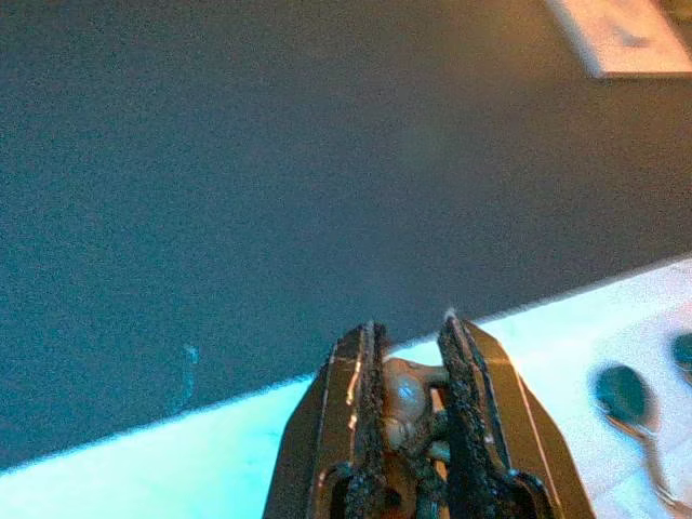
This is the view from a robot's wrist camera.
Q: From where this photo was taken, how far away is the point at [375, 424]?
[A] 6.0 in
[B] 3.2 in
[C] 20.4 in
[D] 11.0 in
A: [B]
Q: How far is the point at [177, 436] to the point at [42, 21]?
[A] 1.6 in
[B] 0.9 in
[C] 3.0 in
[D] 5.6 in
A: [D]
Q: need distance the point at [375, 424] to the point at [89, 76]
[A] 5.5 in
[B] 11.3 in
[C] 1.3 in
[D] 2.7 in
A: [A]
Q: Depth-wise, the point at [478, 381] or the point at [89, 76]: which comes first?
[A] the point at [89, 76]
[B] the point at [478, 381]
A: [B]
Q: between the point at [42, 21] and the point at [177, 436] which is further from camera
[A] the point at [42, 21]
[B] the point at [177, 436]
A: [A]
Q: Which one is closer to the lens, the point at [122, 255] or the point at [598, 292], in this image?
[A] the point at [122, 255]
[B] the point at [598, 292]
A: [A]
